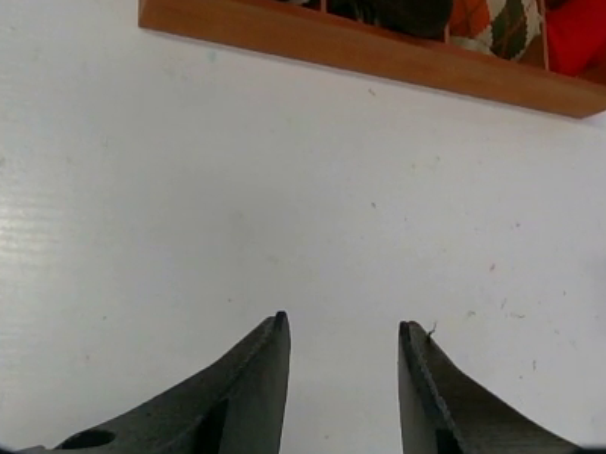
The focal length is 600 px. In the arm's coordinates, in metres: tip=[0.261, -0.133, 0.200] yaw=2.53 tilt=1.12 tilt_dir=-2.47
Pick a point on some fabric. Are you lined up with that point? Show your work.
Fabric: at (494, 21)
Going straight down, the gripper lands at: (172, 342)
Offset right in the picture ≈ 0.178 m
Offset up in the picture ≈ 0.209 m
Picture right, in the arm's axes = (cos(yaw), sin(yaw)) = (cos(2.53), sin(2.53)) = (-0.819, 0.574)
Picture up, in the arm's axes = (-sin(yaw), cos(yaw)) = (-0.574, -0.819)
Move = offset right · picture right + offset up · picture up = 0.178 · (-0.819, 0.574) + 0.209 · (-0.574, -0.819) = (-0.266, -0.069) m
Target = tip + move = (0.261, -0.133) + (-0.266, -0.069) = (-0.005, -0.202) m
Length of the move = √((-0.266)² + (-0.069)²) = 0.275 m
Lined up (within 0.02 m)? 0.275 ≥ 0.02, so no
